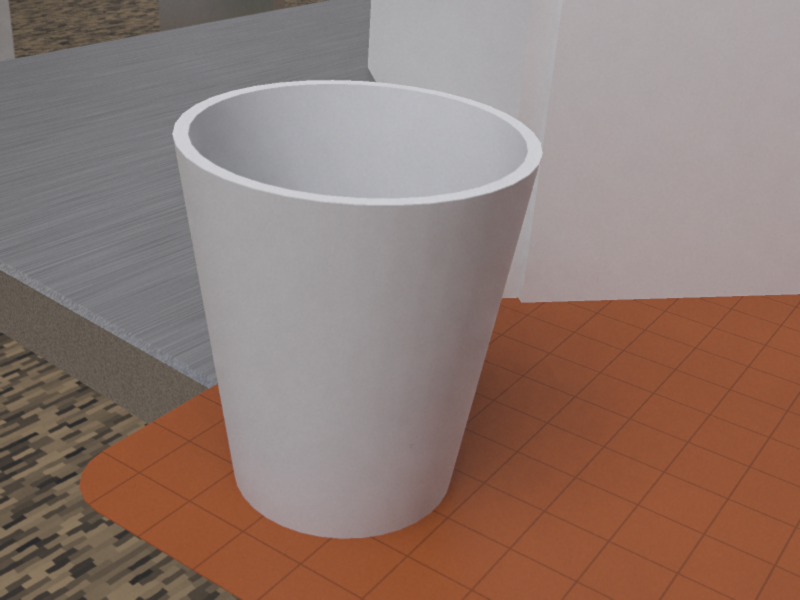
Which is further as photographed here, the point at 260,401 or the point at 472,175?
the point at 472,175

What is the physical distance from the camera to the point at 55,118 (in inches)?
18.52

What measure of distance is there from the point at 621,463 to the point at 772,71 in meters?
0.136

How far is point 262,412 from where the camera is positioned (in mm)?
219

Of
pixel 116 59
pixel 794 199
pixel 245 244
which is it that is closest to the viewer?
pixel 245 244

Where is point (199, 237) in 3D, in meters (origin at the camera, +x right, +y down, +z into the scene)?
(-0.040, -0.013, 0.207)

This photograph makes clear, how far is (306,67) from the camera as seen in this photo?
57.1cm

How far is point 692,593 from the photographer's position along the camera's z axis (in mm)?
226

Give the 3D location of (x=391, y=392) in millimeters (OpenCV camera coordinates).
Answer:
(-2, 19, 210)

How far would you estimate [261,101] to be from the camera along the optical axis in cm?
24.0

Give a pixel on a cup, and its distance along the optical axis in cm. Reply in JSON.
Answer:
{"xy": [350, 286], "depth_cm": 19.3}

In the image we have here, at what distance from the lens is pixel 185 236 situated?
1.212 feet

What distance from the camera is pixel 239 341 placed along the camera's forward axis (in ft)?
0.695

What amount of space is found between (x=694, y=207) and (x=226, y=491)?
0.180 metres

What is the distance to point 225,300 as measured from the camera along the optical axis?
20.9cm

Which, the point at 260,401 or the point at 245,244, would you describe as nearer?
the point at 245,244

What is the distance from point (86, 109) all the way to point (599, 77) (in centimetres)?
27.2

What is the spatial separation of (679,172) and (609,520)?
0.427 ft
